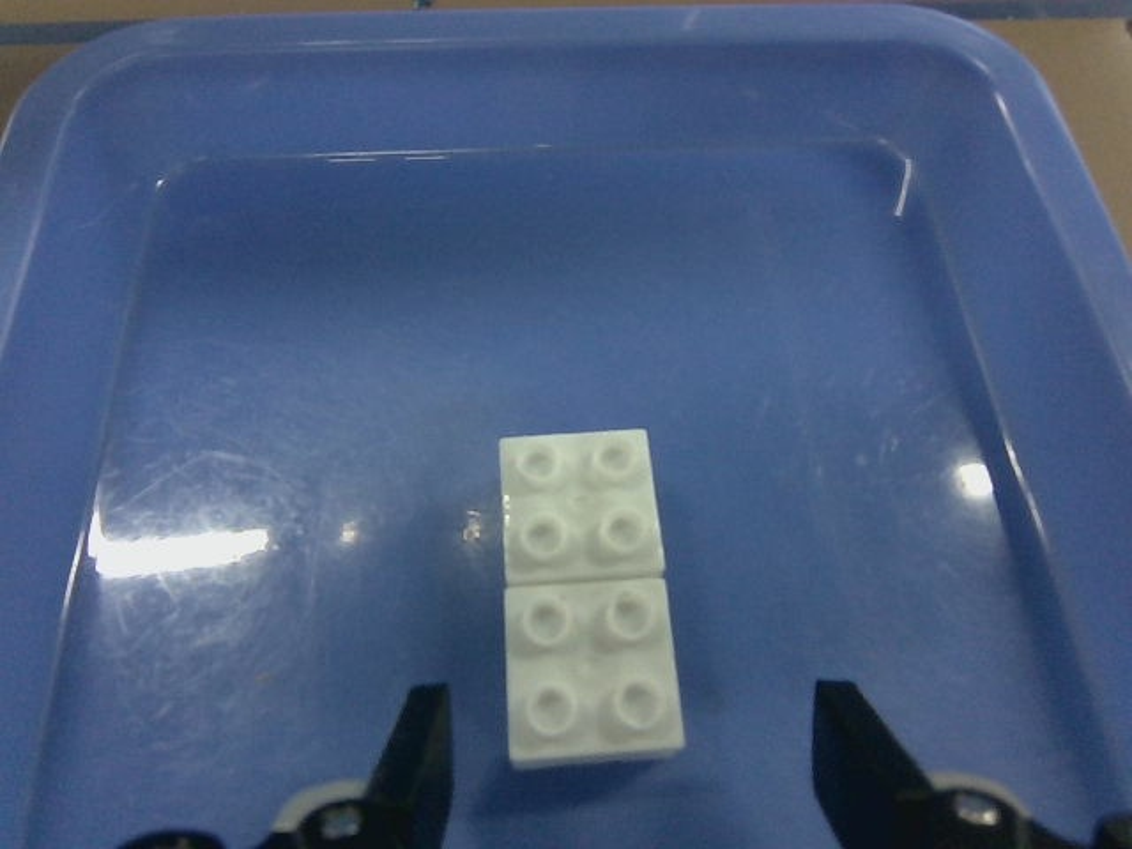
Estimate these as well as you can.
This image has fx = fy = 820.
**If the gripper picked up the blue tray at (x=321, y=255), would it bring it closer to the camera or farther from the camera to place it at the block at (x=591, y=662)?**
closer

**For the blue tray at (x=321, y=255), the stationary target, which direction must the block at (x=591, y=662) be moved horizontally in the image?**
left

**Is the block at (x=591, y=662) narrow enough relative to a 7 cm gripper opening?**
yes

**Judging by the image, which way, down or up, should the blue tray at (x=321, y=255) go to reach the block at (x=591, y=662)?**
down

